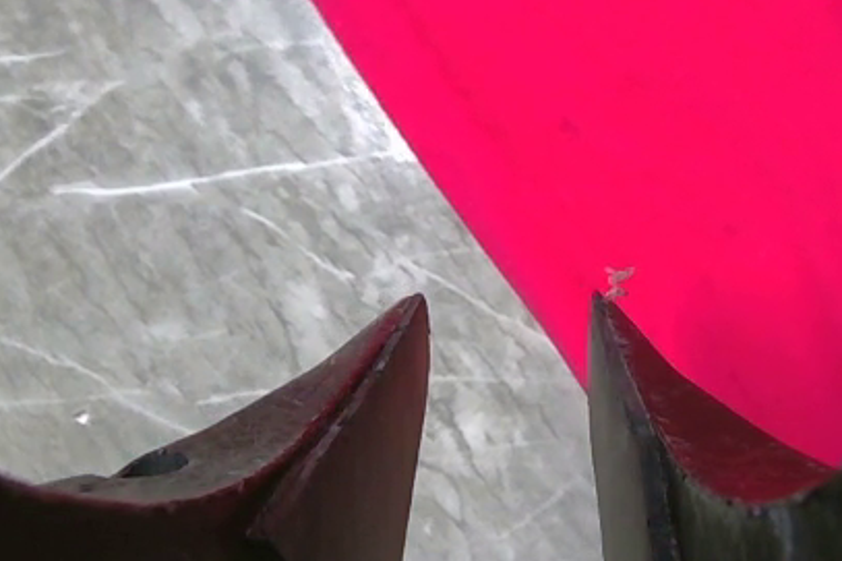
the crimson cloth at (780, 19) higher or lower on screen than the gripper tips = higher
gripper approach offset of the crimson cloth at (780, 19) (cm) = 11.2
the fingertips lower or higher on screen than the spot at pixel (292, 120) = lower
